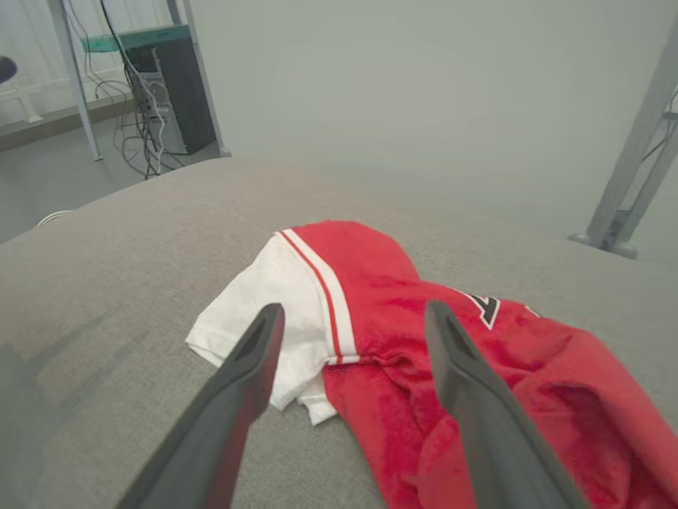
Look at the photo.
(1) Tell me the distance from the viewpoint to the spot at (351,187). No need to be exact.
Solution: roughly 517 millimeters
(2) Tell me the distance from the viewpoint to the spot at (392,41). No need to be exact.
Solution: roughly 664 millimeters
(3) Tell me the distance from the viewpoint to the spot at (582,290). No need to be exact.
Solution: roughly 307 millimeters
